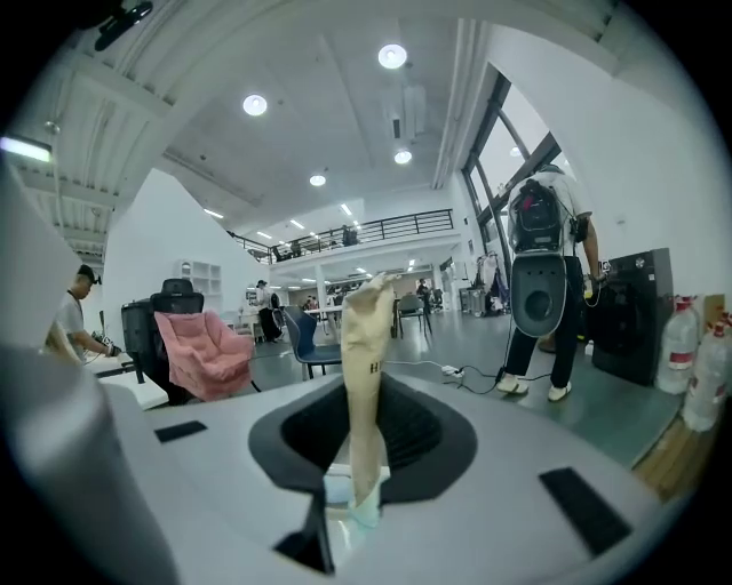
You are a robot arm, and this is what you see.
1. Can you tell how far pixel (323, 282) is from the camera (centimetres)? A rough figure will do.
625 cm
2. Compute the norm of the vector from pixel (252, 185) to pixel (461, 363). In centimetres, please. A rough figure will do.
810 cm
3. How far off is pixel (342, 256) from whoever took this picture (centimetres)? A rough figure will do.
616 cm
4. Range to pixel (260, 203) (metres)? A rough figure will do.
6.46 m
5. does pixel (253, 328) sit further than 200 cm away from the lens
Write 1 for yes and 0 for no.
1
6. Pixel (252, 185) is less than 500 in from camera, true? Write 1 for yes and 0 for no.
1
